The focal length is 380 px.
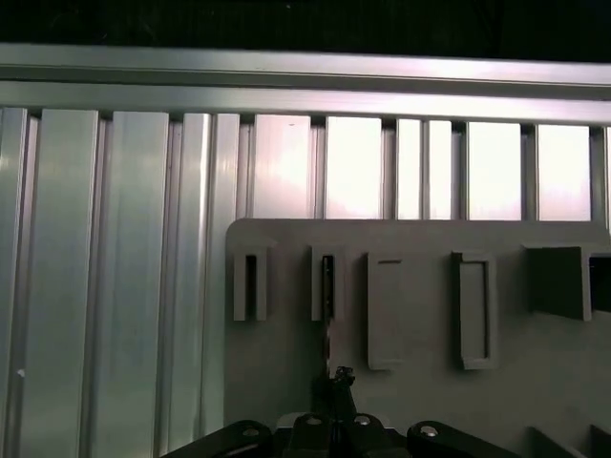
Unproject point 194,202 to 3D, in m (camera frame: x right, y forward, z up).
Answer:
(-0.061, 0.206, 0.017)

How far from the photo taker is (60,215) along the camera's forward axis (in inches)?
7.99

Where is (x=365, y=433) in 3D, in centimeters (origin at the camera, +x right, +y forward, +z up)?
(1.6, 10.3, -5.5)

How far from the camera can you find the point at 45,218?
0.665 feet

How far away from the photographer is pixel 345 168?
0.208 meters

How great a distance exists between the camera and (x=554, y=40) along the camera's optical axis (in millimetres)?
989

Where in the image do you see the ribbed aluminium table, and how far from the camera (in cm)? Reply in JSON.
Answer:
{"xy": [115, 239], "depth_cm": 20.3}

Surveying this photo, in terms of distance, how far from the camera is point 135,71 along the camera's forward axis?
0.209 m

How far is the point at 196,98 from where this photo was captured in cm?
20.9

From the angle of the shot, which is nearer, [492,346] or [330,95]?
[492,346]

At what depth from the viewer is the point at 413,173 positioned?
210 mm

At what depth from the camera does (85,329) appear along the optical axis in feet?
0.656

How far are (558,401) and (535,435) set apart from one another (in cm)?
2.2

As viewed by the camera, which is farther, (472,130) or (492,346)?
(472,130)

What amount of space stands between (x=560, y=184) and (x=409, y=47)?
3.020ft

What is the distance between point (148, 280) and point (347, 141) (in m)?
0.132

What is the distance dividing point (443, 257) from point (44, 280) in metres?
0.214
